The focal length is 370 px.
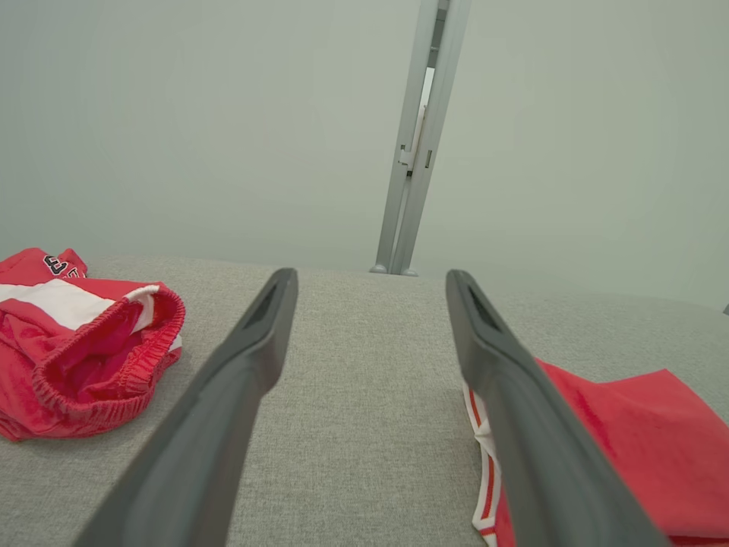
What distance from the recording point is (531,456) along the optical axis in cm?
6.3

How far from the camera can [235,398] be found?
68mm

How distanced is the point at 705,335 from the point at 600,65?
520mm

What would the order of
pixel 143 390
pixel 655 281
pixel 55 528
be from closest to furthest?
pixel 55 528
pixel 143 390
pixel 655 281

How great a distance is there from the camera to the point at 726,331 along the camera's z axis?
0.52 m

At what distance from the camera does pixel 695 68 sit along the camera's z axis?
2.308 feet

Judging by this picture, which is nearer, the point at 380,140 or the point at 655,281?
the point at 380,140

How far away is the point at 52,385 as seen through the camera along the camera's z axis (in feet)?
0.67

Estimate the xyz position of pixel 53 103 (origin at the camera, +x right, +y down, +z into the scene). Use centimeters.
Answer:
(-55.6, -30.4, 62.3)

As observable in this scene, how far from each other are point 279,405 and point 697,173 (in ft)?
3.35

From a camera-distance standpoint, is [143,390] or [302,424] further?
[302,424]

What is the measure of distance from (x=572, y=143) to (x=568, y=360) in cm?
56.0

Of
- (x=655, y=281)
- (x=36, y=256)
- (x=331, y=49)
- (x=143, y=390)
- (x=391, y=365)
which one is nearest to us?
(x=143, y=390)

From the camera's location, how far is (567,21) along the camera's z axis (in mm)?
646

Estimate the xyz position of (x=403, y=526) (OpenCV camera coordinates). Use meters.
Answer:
(0.023, 0.146, 0.216)

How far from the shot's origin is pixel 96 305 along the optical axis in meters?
0.28

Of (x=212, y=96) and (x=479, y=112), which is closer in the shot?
(x=212, y=96)

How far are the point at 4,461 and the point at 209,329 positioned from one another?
0.16 meters

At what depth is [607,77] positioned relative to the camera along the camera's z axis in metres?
0.70

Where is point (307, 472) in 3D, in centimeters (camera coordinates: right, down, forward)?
(-3.5, 12.4, 23.4)

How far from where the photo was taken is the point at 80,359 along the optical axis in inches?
8.98

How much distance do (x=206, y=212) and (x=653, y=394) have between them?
74.3 centimetres

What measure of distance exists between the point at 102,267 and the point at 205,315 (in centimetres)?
17.3
